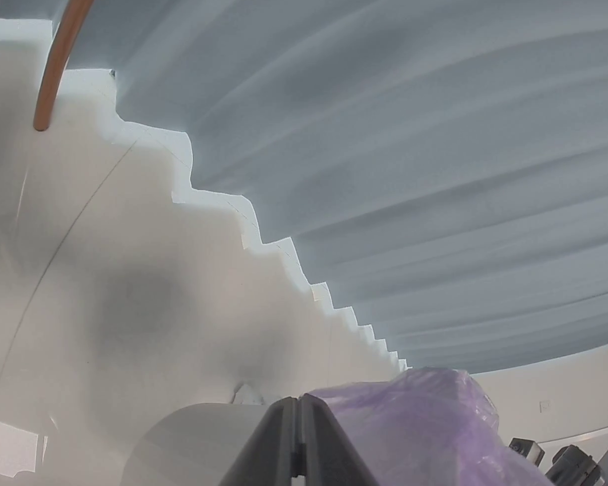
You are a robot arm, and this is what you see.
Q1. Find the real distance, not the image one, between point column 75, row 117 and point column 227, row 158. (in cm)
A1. 29.6 cm

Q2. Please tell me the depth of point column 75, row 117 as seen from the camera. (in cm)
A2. 33.7 cm

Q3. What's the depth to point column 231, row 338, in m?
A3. 0.516 m

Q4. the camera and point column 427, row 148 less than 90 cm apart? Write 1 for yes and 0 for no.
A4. 1

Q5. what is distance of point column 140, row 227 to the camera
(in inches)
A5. 16.3 in

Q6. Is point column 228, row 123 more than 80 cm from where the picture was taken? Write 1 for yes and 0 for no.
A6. 0

